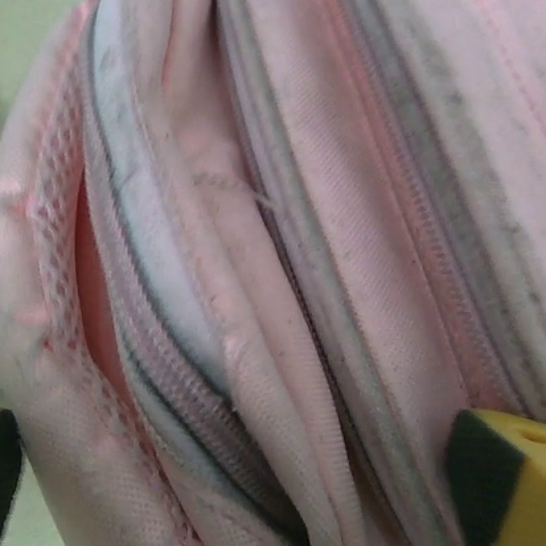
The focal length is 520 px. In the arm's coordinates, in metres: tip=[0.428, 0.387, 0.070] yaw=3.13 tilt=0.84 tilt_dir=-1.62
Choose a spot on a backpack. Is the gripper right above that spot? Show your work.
Backpack: at (365, 196)
Going straight down, the gripper lands at: (240, 443)
Gap right in the image ≈ 0.022 m
Gap up in the image ≈ 0.041 m
Image right, in the arm's axes = (cos(yaw), sin(yaw)) = (cos(3.13), sin(3.13)) = (-1.000, 0.012)
Image up, in the arm's axes = (-sin(yaw), cos(yaw)) = (-0.012, -1.000)
Move = gap right × image right + gap up × image up = 0.022 × (-1.000, 0.012) + 0.041 × (-0.012, -1.000) = (-0.022, -0.041) m
Target = tip + move = (0.428, 0.387) + (-0.022, -0.041) = (0.406, 0.346) m
Length of the move = √((-0.022)² + (-0.041)²) = 0.047 m
Lined up (within 0.02 m)? 0.047 ≥ 0.02, so no
